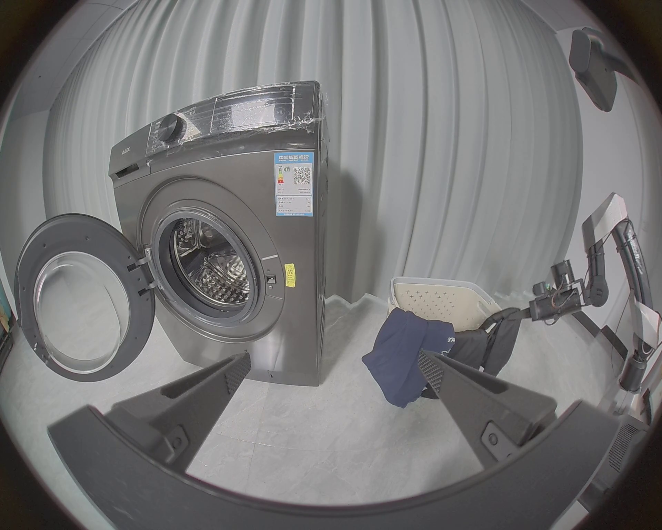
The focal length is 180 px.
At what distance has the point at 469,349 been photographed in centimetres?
39.1

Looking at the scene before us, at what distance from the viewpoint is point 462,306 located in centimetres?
61.4

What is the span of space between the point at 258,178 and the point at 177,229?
313 millimetres

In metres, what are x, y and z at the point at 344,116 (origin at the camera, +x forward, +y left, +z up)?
(0.669, -0.065, 0.675)

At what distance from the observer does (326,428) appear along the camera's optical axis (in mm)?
444

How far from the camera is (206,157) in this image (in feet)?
0.84

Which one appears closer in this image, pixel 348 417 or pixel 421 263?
pixel 348 417

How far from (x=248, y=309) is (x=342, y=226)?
0.61m

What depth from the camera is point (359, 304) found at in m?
1.04

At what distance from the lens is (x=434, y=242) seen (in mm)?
860

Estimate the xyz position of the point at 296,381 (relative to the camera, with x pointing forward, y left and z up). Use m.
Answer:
(0.545, 0.120, -0.403)

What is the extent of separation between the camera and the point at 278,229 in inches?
12.53

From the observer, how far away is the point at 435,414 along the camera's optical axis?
452 millimetres

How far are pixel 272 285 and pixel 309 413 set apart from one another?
466 mm

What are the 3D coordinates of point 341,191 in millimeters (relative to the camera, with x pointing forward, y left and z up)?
(818, -53, 348)

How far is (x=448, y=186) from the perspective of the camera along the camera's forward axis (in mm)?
725

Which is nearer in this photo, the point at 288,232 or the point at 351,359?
the point at 288,232

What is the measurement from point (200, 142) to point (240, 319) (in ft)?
1.35

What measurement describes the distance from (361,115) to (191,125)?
2.215 ft

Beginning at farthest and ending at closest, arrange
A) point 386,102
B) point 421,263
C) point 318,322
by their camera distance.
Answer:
point 421,263
point 386,102
point 318,322

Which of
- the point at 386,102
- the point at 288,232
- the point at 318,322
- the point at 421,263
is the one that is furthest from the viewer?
the point at 421,263

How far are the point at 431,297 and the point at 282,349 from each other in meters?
0.57
